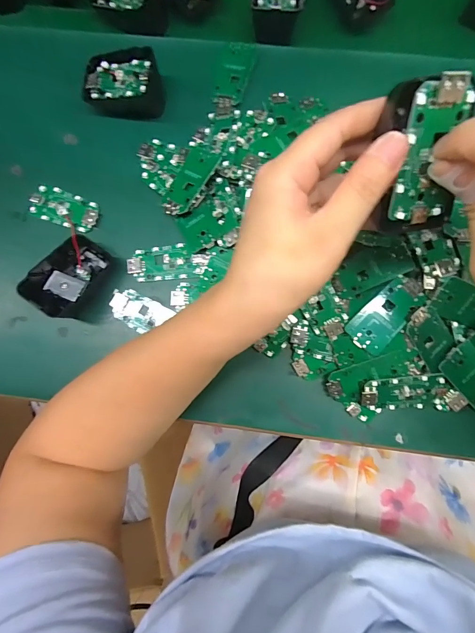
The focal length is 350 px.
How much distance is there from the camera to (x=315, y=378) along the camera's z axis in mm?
292

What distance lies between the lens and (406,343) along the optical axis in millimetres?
269

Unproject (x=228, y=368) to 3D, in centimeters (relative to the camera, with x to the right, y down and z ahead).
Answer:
(-0.8, 4.6, 30.3)

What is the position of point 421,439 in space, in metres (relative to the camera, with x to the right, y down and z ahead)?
(0.150, 0.101, 0.286)

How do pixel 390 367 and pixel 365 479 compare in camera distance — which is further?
pixel 365 479

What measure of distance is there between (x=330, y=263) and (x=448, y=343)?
167mm

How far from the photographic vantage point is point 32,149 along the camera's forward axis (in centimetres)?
32.5

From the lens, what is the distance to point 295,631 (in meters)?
0.156

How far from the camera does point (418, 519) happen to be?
0.956ft

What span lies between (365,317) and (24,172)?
12.92 inches

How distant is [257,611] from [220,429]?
1.006 ft

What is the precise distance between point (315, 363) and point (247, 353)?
58mm

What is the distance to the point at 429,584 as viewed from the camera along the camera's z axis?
0.176 m

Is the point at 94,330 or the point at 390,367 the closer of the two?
the point at 390,367

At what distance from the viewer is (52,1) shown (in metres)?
0.351

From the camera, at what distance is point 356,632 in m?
0.170

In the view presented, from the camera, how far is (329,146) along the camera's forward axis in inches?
6.63

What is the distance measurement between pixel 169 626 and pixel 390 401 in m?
0.210

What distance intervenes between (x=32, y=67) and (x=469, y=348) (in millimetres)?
450

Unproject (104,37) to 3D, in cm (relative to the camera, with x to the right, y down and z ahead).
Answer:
(-12.6, -26.4, 33.0)

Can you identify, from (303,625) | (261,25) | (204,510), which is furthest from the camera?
(204,510)

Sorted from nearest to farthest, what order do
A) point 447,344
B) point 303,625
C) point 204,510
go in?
point 303,625 < point 447,344 < point 204,510

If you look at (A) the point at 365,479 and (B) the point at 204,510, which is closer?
(A) the point at 365,479
